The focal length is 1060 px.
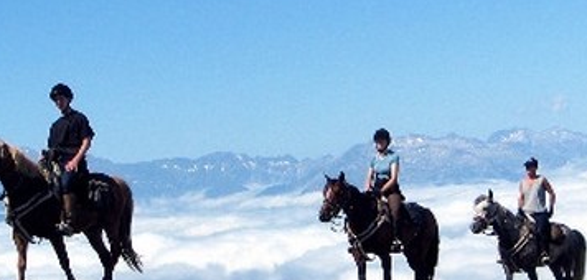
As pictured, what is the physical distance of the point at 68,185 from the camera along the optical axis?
2397 cm

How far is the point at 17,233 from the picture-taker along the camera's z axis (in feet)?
79.5

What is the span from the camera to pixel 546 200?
1218 inches

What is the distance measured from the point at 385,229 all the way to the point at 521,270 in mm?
5191

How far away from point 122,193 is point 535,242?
40.9 ft

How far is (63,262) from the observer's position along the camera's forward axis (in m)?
24.8

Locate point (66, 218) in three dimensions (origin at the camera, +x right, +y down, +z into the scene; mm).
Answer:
(-5137, 1779, 24060)

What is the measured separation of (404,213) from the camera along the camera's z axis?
29.4m

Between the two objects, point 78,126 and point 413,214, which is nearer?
point 78,126

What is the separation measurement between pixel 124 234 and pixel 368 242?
6746mm

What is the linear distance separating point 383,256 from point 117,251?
7.51 m

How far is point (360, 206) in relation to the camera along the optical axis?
2856cm

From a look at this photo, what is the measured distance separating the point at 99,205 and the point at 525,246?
1300cm

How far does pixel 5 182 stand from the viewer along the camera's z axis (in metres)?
23.9

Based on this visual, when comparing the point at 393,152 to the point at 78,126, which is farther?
the point at 393,152

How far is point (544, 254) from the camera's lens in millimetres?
31455

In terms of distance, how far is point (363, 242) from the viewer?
28548mm

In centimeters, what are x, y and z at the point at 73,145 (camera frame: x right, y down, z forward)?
(-502, 13, 2422)

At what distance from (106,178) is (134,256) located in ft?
7.73

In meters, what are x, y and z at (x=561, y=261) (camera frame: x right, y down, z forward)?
(8.25, 3.73, 32.36)
